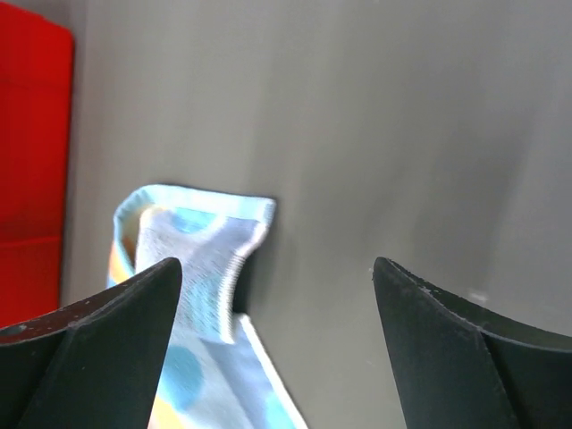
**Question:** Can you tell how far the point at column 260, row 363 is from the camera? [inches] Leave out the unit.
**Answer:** 9.2

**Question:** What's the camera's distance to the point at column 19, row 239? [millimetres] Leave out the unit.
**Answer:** 324

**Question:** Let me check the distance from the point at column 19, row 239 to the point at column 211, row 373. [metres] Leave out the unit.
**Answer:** 0.233

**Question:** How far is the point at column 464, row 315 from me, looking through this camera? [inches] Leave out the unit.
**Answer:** 3.4

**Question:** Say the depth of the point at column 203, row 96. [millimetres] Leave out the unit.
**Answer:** 245

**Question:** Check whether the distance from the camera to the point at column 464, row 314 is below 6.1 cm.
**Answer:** Nope.

